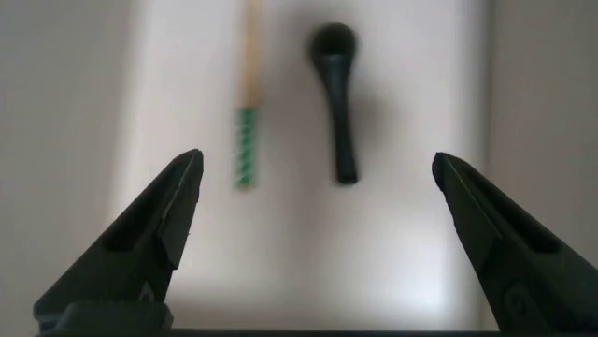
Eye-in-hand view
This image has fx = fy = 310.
- What's the depth to the spot at pixel [345, 153]? Answer in a sentence.
- The depth is 237 millimetres.
- Need depth of the spot at pixel [316, 77] from the camera. Tell me briefly.
- About 247 millimetres from the camera.
- Is the spot at pixel [366, 164] less than 300 millimetres away from where the picture was taken?
- yep
- Checking: how far is the spot at pixel [151, 56] from my camera right now? Tell me briefly.
- 276 millimetres.
- How far from the camera would you say the spot at pixel [344, 32] is? Tell me briefly.
- Looks like 238 millimetres.
- Tell me the distance between the camera and the spot at pixel [274, 51]. Tell me briefly.
- Around 252 millimetres.
